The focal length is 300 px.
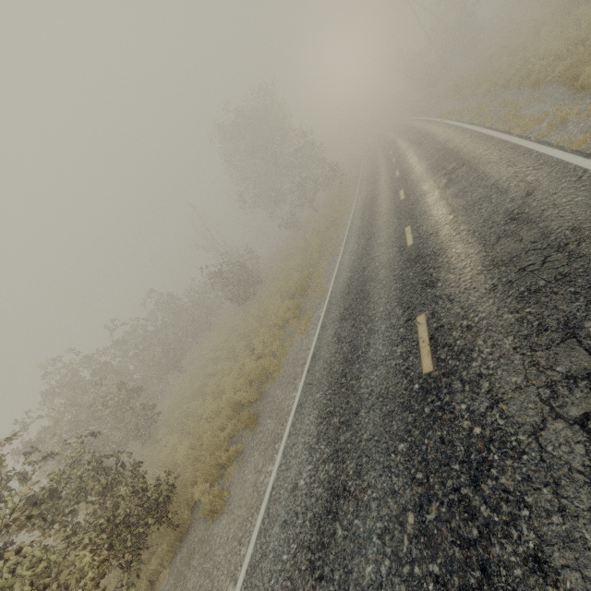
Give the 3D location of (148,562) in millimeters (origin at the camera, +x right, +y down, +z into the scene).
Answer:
(-3824, 6941, 7672)

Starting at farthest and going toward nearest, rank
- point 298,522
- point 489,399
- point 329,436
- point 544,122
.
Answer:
point 544,122, point 329,436, point 298,522, point 489,399

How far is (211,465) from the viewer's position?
8.01m

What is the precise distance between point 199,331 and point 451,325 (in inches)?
1090

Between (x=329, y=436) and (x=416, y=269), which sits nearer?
(x=329, y=436)

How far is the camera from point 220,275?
2398 cm

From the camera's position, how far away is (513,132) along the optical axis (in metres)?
9.19

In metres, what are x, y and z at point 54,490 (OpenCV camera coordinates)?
(-5.10, 4.14, 6.27)

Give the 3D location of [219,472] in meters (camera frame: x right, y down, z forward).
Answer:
(-2.05, 4.76, 7.96)

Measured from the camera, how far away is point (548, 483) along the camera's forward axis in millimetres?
2686

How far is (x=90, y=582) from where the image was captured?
4.23 m

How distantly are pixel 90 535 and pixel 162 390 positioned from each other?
67.1 feet

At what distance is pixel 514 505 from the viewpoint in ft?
9.00

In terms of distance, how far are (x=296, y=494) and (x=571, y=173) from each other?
787 centimetres

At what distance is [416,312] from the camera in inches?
239

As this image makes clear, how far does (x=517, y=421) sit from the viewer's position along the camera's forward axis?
323 centimetres

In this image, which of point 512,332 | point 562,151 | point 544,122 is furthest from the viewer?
point 544,122

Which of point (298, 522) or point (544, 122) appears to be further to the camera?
point (544, 122)

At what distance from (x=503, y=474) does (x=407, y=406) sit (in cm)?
157

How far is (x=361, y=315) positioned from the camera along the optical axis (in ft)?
25.8

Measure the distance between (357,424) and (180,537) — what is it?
590cm

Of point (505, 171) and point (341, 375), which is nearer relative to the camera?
point (341, 375)

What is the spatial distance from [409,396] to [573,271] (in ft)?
9.37
